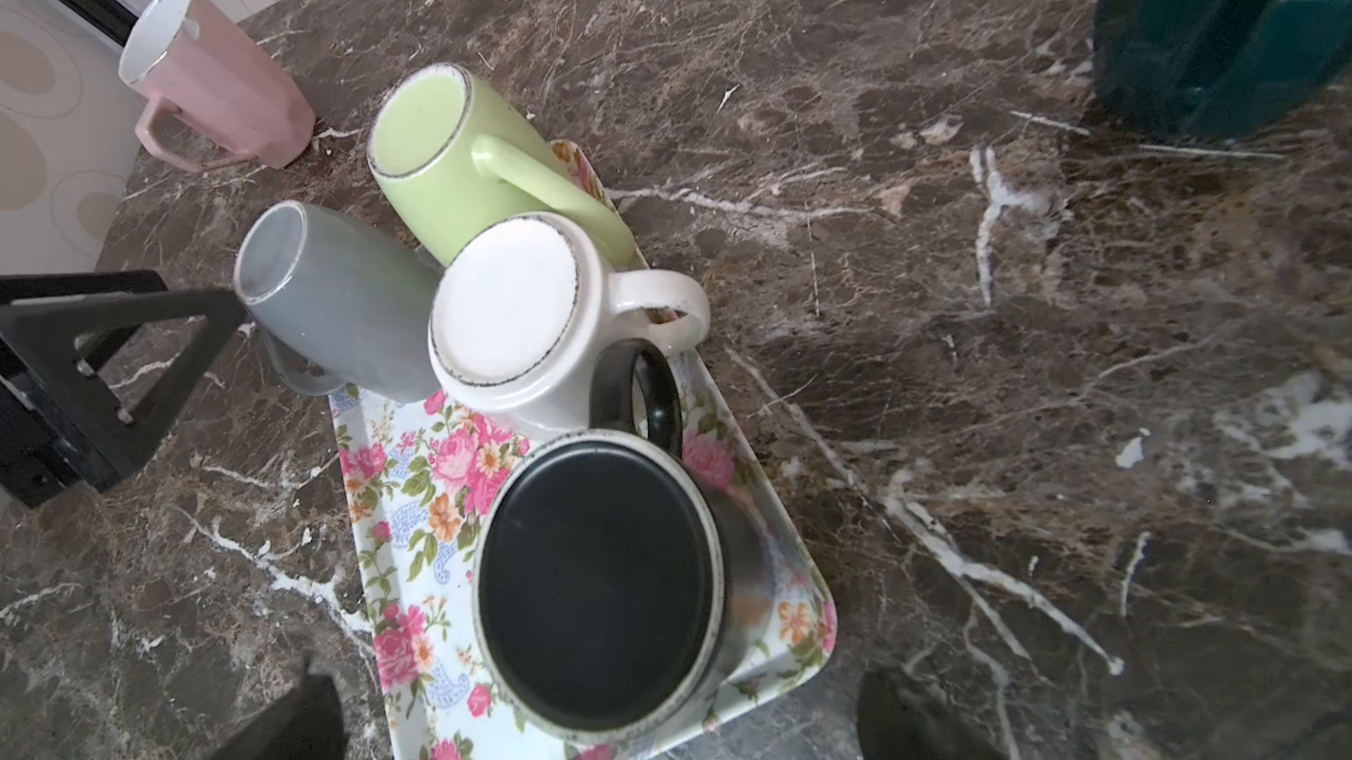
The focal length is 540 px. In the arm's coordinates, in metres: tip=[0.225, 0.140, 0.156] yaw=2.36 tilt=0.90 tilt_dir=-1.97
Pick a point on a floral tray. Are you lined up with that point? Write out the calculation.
Floral tray: pixel (426, 460)
Where the gripper would land if it went straight down: (679, 670)
Error right in the image ~ -0.178 m
Error up in the image ~ 0.088 m
Image right, in the arm's axes = (cos(yaw), sin(yaw)) = (cos(2.36), sin(2.36)) = (-0.710, 0.704)
Image up, in the arm's axes = (-sin(yaw), cos(yaw)) = (-0.704, -0.710)
Move = error right * image right + error up * image up = -0.178 * (-0.710, 0.704) + 0.088 * (-0.704, -0.710) = (0.064, -0.188) m
Goal = tip + move = (0.225, 0.140) + (0.064, -0.188) = (0.289, -0.048) m
Distance to move = sqrt(0.064**2 + (-0.188)**2) = 0.199 m
Lined up (within 0.02 m)? 0.199 >= 0.02, so no
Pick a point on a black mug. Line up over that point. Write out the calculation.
Black mug: pixel (623, 575)
Where the gripper would land if it went straight down: (679, 670)
Error right in the image ~ -0.015 m
Error up in the image ~ 0.021 m
Image right, in the arm's axes = (cos(yaw), sin(yaw)) = (cos(2.36), sin(2.36)) = (-0.710, 0.704)
Image up, in the arm's axes = (-sin(yaw), cos(yaw)) = (-0.704, -0.710)
Move = error right * image right + error up * image up = -0.015 * (-0.710, 0.704) + 0.021 * (-0.704, -0.710) = (-0.004, -0.025) m
Goal = tip + move = (0.225, 0.140) + (-0.004, -0.025) = (0.221, 0.115) m
Distance to move = sqrt((-0.004)**2 + (-0.025)**2) = 0.025 m
Lined up before the move (within 0.02 m)? 0.025 >= 0.02, so no
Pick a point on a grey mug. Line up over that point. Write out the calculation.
Grey mug: pixel (336, 294)
Where the gripper would land if it went straight down: (679, 670)
Error right in the image ~ -0.163 m
Error up in the image ~ 0.144 m
Image right, in the arm's axes = (cos(yaw), sin(yaw)) = (cos(2.36), sin(2.36)) = (-0.710, 0.704)
Image up, in the arm's axes = (-sin(yaw), cos(yaw)) = (-0.704, -0.710)
Move = error right * image right + error up * image up = -0.163 * (-0.710, 0.704) + 0.144 * (-0.704, -0.710) = (0.014, -0.217) m
Goal = tip + move = (0.225, 0.140) + (0.014, -0.217) = (0.239, -0.077) m
Distance to move = sqrt(0.014**2 + (-0.217)**2) = 0.217 m
Lined up before the move (within 0.02 m)? 0.217 >= 0.02, so no
